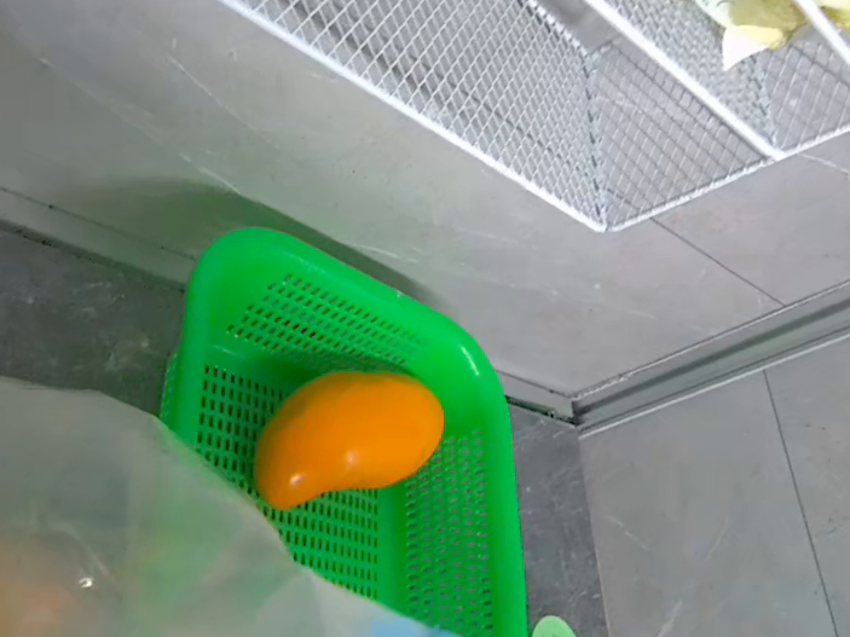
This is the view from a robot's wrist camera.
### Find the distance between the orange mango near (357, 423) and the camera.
52.4 cm.

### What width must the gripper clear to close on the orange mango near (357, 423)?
7.2 cm.

